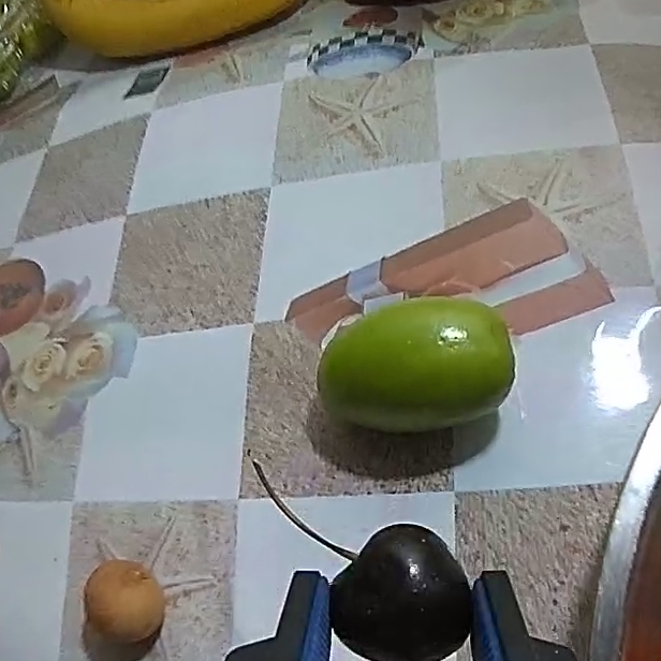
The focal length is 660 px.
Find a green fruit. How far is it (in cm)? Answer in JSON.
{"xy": [423, 365], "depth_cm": 16.8}
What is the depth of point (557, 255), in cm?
20.4
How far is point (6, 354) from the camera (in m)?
0.243
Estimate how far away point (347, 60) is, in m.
0.258
